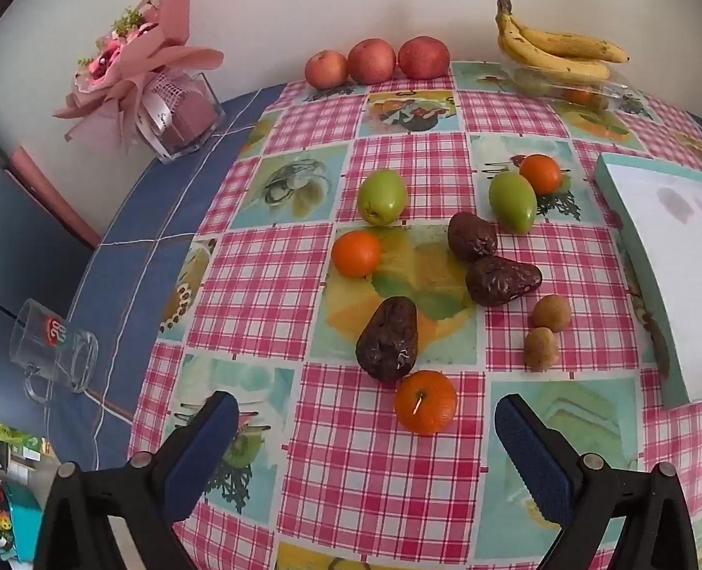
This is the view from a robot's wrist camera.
The z-distance from the camera to the spot at pixel (x=289, y=341) is 22cm.
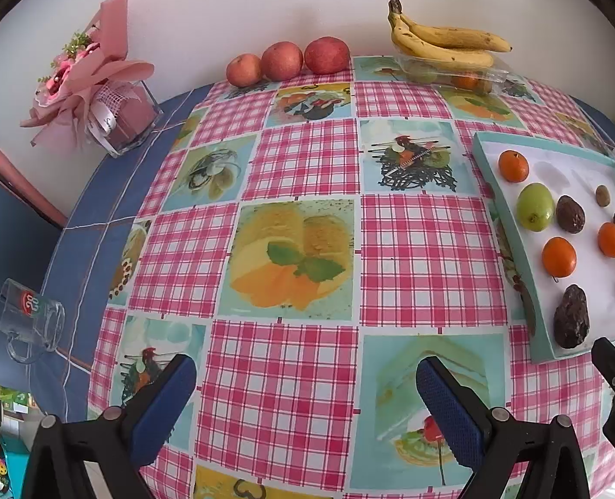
The z-distance from the camera to the spot at pixel (x=279, y=306) is 21cm.
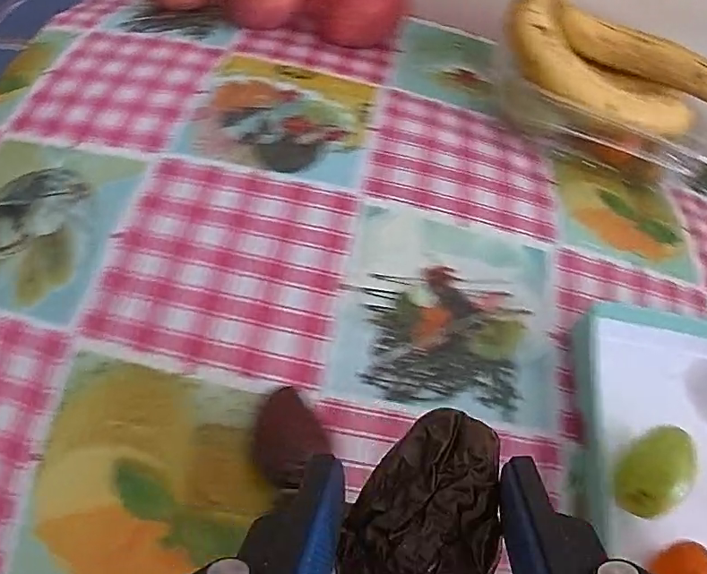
The z-distance from the camera to the spot at pixel (x=494, y=16) is 46cm.
